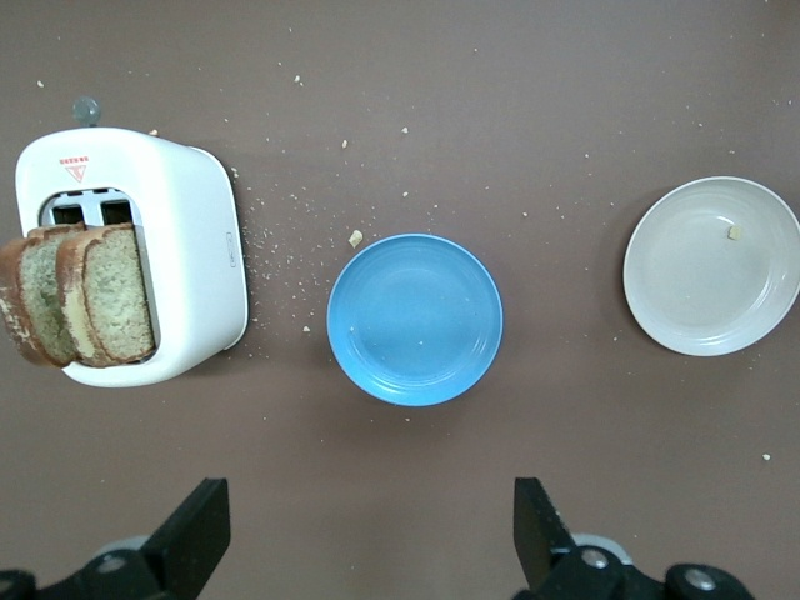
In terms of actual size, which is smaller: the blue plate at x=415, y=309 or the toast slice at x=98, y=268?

The toast slice

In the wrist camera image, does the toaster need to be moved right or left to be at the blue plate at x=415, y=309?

Right

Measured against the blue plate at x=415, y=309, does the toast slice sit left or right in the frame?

Left

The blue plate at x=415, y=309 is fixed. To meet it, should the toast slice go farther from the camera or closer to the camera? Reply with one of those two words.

Farther

